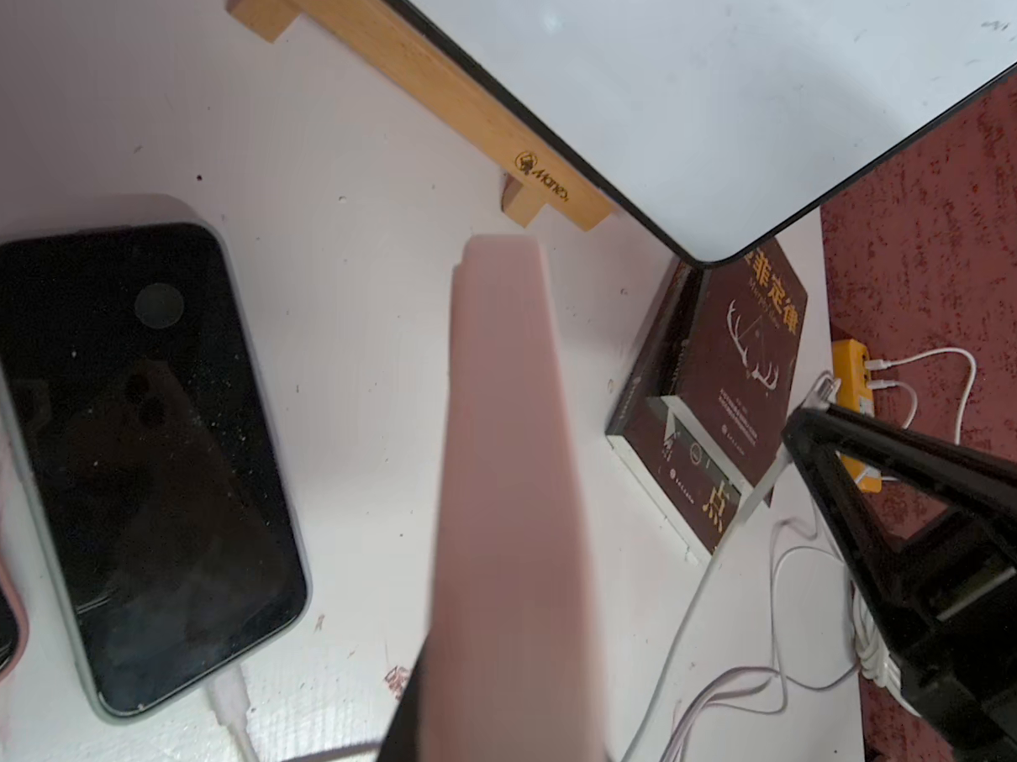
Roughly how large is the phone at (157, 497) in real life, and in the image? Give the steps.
Actual size: about 15.0 cm
Edges: (91, 231), (203, 677)
Size in pixels = sqrt((203 - 91)^2 + (677 - 231)^2) = 460 px
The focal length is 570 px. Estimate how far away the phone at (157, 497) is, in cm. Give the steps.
Depth = focal length * actual size / size in pixels = 570 * 15.0 / 460 = 18.6 cm
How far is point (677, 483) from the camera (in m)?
0.39
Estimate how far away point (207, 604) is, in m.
0.20
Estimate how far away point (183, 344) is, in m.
0.20
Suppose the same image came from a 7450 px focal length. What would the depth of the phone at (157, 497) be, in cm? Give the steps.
Depth = focal length * actual size / size in pixels = 7450 * 15.0 / 460 = 242.9 cm
